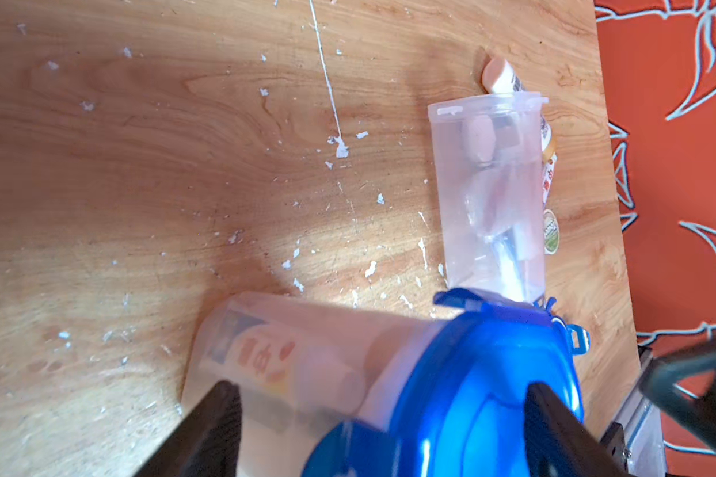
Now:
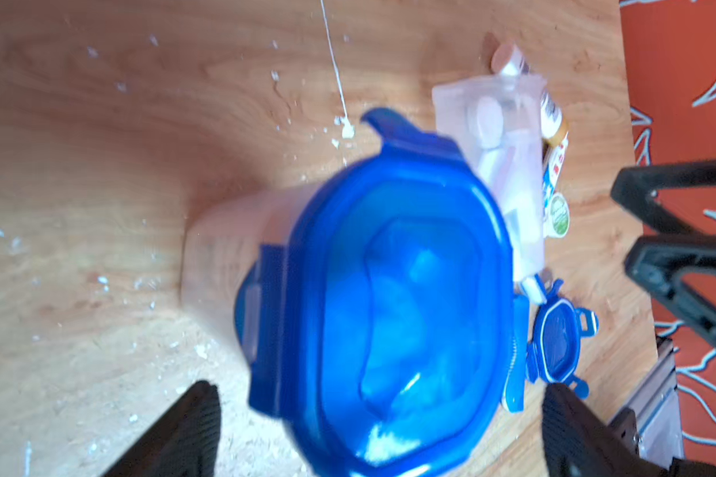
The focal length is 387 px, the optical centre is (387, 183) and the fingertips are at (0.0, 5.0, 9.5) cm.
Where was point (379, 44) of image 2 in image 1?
[372, 58]
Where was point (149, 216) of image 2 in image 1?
[121, 255]
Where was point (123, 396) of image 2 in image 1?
[88, 474]
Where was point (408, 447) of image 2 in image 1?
out of view
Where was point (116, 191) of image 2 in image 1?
[80, 228]
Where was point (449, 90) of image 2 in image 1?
[444, 108]
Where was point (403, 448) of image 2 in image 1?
out of view
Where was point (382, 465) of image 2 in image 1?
out of view
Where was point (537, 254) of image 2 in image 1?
[533, 274]
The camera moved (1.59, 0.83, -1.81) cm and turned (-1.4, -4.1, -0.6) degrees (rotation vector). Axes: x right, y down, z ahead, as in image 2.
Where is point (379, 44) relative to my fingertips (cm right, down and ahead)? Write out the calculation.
Match in image 1: (372, 58)
Lens distortion: small
Without the rotation = (372, 58) rotated by (1.4, 4.1, 0.6) degrees = (401, 47)
Shift in x = 401 - 379 = 22 px
Pixels from centre = 401 - 387 = 14 px
Depth = (focal length * move right - pixels from centre * move ahead) / shift = (387 * 1.59 - 14 * (-1.81)) / 22 = (615.33 - (-25.34)) / 22 = 640.67 / 22 = 29.1 cm
Right of the camera: about -0.6 cm
Down from the camera: about -9.8 cm
From the fingertips = (right, down, depth) - fingertips = (-0.6, -9.8, 29.1) - (0.0, 5.0, 9.5) = (-0.6, -14.8, 19.6) cm
Between the fingers? no
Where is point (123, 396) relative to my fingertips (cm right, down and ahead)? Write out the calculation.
Match in image 1: (88, 474)
Lens distortion: small
Without the rotation = (88, 474) rotated by (1.4, 4.1, 0.6) degrees = (132, 443)
Shift in y = 443 - 396 = 47 px
Pixels from centre = 443 - 183 = 260 px
Depth = (focal length * move down - pixels from centre * move ahead) / shift = (387 * 0.83 - 260 * (-1.81)) / 47 = (321.21 - (-470.6)) / 47 = 791.81 / 47 = 16.8 cm
Right of the camera: about -11.5 cm
Down from the camera: about 8.7 cm
From the fingertips = (right, down, depth) - fingertips = (-11.5, 8.7, 16.8) - (0.0, 5.0, 9.5) = (-11.5, 3.7, 7.3) cm
Between the fingers? no
